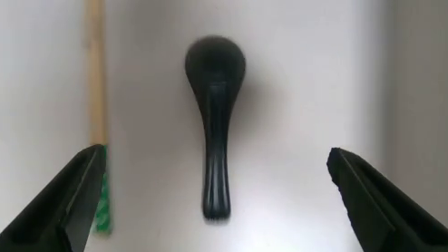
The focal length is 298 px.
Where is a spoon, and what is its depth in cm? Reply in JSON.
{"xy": [216, 118], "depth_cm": 24.8}
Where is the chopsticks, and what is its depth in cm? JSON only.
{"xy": [94, 91], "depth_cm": 25.7}
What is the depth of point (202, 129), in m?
0.263
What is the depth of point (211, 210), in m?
0.253
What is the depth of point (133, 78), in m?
0.260
